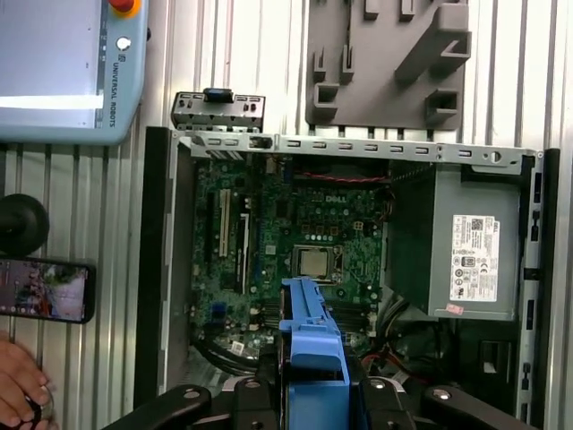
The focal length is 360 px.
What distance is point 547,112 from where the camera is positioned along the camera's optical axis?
47.6 centimetres

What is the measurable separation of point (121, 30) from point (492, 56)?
48.6 centimetres

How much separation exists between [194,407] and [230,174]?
0.380 meters

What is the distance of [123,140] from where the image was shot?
0.442m

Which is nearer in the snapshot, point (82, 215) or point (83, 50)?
point (83, 50)

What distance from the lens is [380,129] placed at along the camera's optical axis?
473mm

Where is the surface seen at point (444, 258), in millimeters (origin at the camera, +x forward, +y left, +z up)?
(317, -142, -35)

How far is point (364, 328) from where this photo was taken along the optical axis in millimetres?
453

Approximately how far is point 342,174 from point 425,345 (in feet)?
0.946

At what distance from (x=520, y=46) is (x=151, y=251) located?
535 mm

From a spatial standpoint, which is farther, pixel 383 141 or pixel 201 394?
pixel 383 141

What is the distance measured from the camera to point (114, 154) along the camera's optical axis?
1.562 feet

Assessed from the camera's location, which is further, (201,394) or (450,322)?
(450,322)

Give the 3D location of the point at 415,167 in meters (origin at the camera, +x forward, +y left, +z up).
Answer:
(0.368, -0.135, 0.054)

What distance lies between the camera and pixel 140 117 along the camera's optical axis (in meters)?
0.476

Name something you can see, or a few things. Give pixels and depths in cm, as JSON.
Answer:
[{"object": "phone", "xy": [45, 289], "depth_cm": 46.5}]

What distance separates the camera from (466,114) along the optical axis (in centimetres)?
47.5

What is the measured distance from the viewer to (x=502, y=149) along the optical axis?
30.2 centimetres
